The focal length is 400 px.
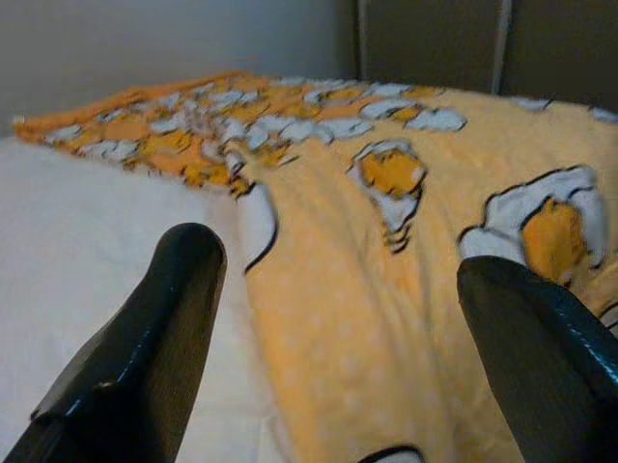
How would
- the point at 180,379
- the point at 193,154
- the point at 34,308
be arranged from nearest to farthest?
the point at 180,379, the point at 34,308, the point at 193,154

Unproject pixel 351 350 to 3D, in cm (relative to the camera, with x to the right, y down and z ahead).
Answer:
(3.3, 9.3, 31.5)

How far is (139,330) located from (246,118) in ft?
2.940

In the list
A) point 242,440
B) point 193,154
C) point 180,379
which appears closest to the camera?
point 180,379

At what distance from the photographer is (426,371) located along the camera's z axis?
0.326 m

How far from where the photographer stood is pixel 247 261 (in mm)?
377

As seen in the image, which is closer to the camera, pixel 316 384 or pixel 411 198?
pixel 316 384

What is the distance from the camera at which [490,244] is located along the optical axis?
445mm

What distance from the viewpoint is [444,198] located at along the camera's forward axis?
0.500m

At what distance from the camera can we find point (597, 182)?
1.856ft

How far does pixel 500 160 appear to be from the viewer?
0.578 meters

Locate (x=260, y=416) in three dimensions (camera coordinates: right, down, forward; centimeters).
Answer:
(-3.9, 14.1, 30.4)

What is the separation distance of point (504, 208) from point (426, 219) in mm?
113

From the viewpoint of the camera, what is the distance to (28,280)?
0.471 meters

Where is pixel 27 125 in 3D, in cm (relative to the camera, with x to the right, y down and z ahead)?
(-72.5, -27.7, 100.4)

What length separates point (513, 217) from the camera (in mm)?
479

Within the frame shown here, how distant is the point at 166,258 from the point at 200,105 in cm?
106.2

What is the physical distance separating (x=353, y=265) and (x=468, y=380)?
0.148 m

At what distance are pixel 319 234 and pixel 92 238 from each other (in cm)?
33.3

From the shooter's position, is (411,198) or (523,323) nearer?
(523,323)

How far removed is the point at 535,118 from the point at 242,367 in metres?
0.680

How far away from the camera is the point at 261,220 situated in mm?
414

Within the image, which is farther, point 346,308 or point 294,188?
point 294,188
